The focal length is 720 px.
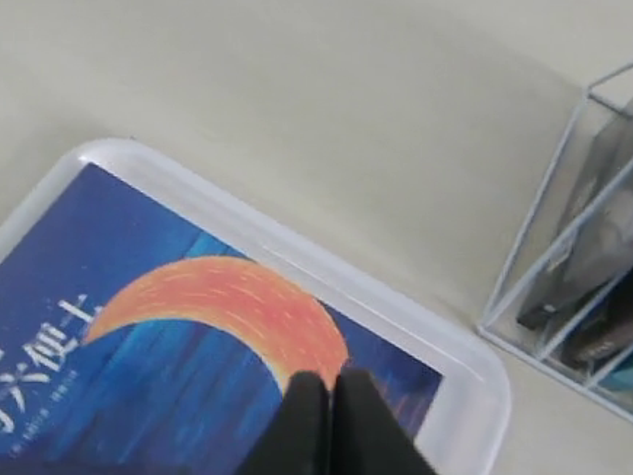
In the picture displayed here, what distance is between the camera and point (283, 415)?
0.099 metres

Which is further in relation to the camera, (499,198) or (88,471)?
(499,198)

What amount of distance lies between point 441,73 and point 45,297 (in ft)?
0.877

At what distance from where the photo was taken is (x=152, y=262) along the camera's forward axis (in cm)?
35.5

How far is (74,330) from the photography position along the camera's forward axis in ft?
1.098

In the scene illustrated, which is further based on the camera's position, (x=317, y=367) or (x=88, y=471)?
(x=317, y=367)

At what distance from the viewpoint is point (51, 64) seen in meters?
0.395

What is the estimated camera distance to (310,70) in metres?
0.430

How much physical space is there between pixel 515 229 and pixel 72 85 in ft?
0.858

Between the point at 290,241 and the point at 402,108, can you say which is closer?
the point at 290,241

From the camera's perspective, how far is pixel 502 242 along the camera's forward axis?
412 mm

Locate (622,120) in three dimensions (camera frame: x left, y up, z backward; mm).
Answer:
(-183, 70, -426)

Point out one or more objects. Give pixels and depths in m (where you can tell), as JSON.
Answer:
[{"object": "white wire rack", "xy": [574, 226]}, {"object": "blue book", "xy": [122, 379], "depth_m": 0.330}, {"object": "white tray", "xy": [480, 385], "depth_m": 0.367}]

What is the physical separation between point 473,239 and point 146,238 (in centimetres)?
18.1

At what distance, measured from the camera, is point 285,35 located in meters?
0.437

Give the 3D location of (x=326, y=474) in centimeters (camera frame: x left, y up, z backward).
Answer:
(-0.1, -3.2, -9.7)

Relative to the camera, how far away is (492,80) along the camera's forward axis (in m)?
0.456

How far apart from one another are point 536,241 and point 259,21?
0.211 m
